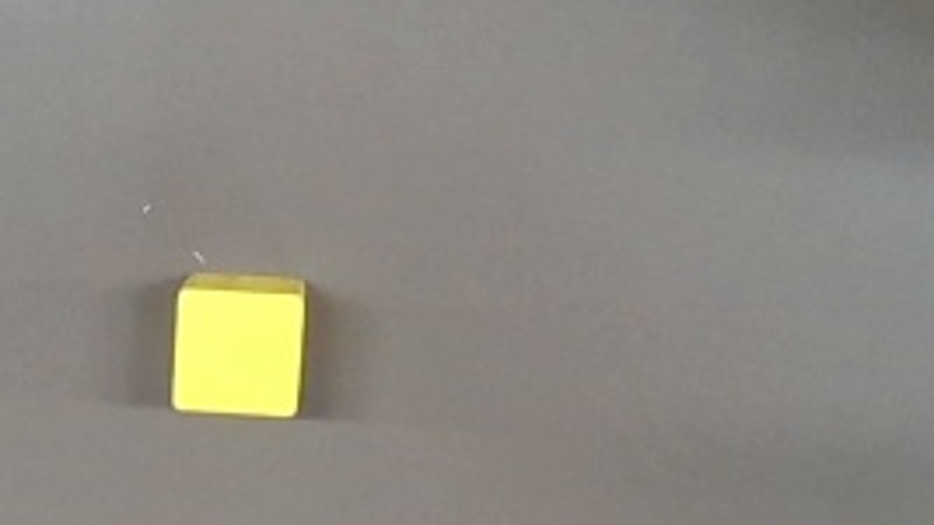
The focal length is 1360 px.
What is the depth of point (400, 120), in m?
0.563
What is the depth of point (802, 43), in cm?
55.3
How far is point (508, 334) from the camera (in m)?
0.581
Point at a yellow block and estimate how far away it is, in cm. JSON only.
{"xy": [236, 362], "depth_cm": 53.3}
